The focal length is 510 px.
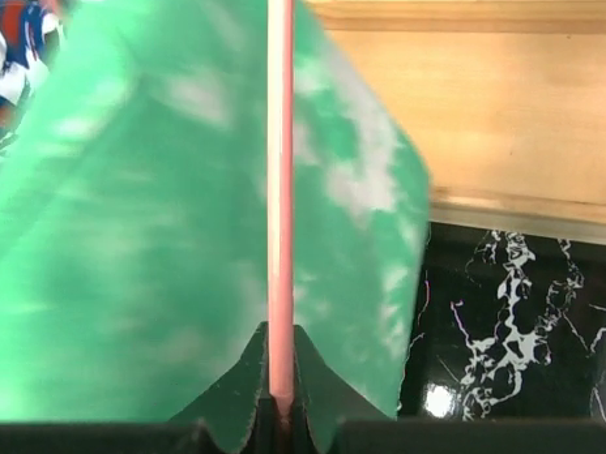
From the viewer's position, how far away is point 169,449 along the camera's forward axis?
31 millimetres

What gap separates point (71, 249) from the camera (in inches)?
4.92

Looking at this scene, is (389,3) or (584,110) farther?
(389,3)

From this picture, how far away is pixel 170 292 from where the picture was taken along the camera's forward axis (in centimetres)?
14.2

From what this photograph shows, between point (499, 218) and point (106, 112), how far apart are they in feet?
1.34

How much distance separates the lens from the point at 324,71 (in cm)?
21.1

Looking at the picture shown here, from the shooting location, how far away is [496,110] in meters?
0.54

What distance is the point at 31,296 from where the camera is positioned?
11.9 cm

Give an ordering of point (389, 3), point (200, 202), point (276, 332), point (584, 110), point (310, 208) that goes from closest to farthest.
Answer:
point (276, 332) → point (200, 202) → point (310, 208) → point (584, 110) → point (389, 3)

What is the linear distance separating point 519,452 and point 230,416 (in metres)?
0.05

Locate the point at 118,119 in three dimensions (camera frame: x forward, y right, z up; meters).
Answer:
(0.140, -0.051, 0.029)

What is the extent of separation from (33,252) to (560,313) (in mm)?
453

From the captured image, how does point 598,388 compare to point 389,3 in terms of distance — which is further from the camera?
point 389,3

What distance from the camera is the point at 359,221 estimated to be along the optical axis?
18.7cm

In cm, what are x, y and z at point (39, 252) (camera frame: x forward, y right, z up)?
(12.2, -6.4, -0.6)

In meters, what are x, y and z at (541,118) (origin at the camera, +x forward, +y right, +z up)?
(0.520, 0.236, 0.107)

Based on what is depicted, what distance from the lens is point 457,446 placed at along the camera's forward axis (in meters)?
0.03

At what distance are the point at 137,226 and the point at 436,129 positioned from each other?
458 mm

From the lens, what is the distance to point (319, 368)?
10.2cm

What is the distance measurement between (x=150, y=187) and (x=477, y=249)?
0.41 m

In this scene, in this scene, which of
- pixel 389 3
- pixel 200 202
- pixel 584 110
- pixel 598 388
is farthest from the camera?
pixel 389 3

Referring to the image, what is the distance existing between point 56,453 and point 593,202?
528 mm

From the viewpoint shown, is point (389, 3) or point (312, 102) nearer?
point (312, 102)
